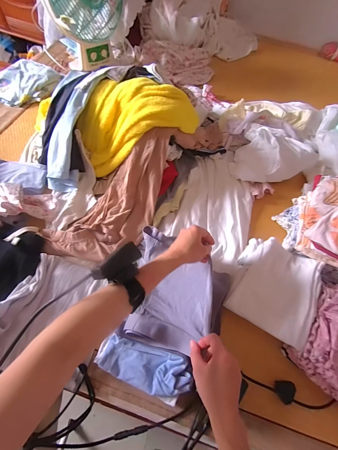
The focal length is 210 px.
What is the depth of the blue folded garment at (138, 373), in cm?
41.3
